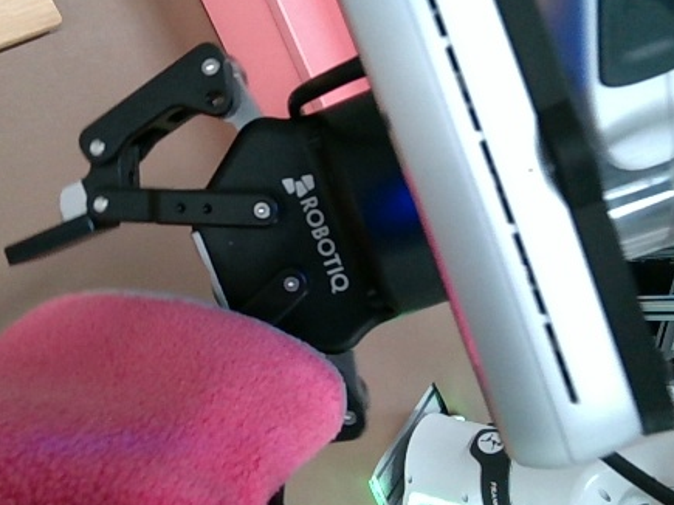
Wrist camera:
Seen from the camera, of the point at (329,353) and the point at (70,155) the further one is the point at (70,155).
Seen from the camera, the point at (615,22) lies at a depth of 5.0 inches.
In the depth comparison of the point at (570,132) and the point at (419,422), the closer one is the point at (570,132).
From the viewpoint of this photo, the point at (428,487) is 31.9 inches away.
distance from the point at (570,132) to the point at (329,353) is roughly 4.4 inches
